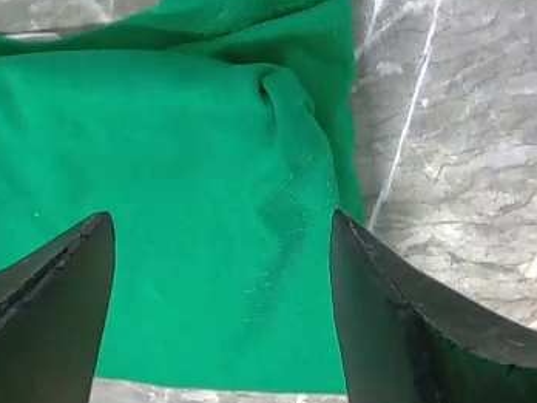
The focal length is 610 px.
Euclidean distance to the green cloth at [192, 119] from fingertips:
68 mm
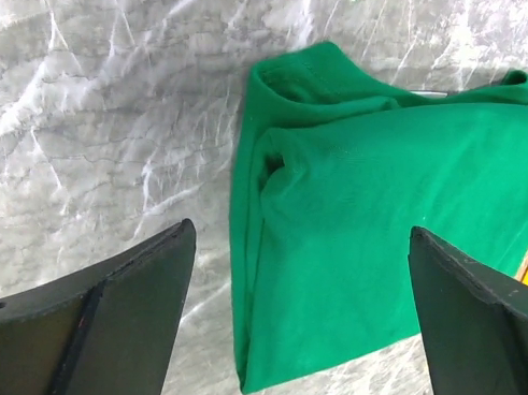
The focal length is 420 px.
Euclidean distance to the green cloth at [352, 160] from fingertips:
60 mm
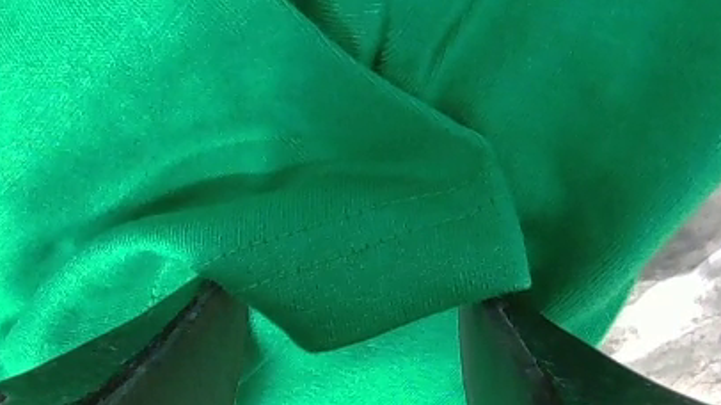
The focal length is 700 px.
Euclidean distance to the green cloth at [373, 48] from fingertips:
51 mm
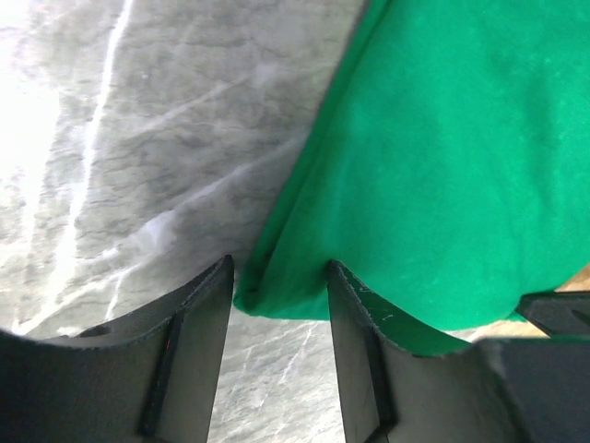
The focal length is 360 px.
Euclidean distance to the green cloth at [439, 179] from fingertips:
77 mm
